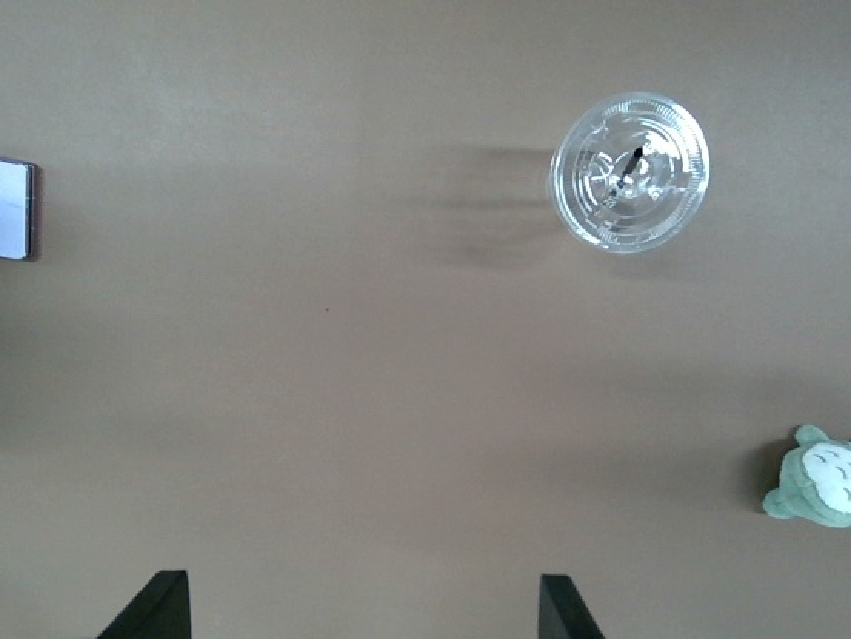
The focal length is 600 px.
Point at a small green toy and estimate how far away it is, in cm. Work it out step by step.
Position in the image: (834, 484)
Endpoints: (825, 525), (841, 442)
Size in pixels = √((841 − 825)² + (525 − 442)²) = 85 px
Physical size ≈ 7.5 cm
Depth = focal length × physical size ÷ size in pixels = 600 × 7.5 ÷ 85 = 52.9 cm
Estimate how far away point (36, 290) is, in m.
0.559
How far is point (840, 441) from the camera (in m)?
0.553
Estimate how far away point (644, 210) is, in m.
0.385
